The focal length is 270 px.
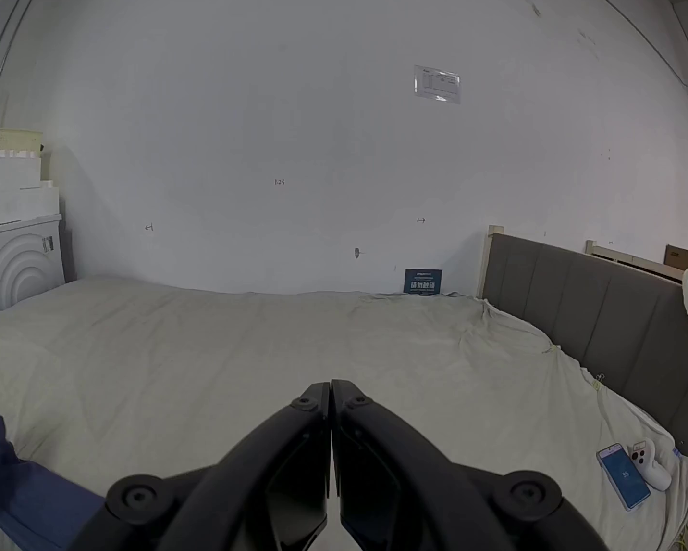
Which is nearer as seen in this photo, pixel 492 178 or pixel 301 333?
pixel 301 333

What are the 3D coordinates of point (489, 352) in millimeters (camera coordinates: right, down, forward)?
(401, 212, 668)

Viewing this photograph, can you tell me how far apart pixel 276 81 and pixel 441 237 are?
39.70 inches

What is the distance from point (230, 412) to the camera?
443 mm

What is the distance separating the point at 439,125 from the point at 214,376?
4.092 ft

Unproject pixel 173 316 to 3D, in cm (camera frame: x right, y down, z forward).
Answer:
(-56.9, 14.1, 79.3)

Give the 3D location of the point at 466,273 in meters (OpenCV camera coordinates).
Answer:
(0.587, -0.008, 1.227)

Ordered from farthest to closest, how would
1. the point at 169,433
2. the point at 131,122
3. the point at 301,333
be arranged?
1. the point at 131,122
2. the point at 301,333
3. the point at 169,433

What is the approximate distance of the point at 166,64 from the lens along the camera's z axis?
2.838 ft

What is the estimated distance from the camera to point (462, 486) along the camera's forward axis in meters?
0.046

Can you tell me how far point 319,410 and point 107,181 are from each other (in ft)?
5.212

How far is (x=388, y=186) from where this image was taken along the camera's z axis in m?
1.107

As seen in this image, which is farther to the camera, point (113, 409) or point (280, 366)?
point (280, 366)

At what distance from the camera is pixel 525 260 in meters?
0.843

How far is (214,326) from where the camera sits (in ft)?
2.538

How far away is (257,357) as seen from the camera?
0.631 m

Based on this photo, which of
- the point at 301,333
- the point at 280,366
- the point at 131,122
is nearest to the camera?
the point at 280,366

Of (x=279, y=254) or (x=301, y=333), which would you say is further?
(x=279, y=254)

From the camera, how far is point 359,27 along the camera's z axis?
899 mm

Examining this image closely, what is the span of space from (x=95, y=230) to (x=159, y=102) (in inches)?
29.74

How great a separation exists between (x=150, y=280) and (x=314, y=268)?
83.2 centimetres

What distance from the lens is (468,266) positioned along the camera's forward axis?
1.219 m

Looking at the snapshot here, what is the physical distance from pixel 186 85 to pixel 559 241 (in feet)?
6.839
